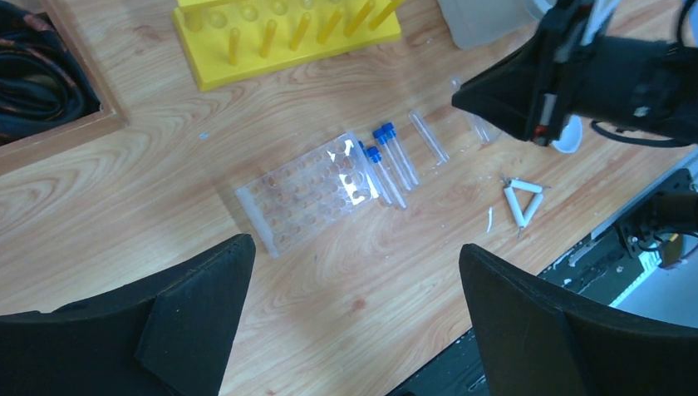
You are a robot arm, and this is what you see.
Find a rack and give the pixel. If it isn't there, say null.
<313, 192>
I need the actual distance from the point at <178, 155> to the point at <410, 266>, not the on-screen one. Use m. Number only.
0.284
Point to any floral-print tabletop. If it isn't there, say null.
null
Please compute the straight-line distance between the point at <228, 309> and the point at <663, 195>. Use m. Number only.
0.707
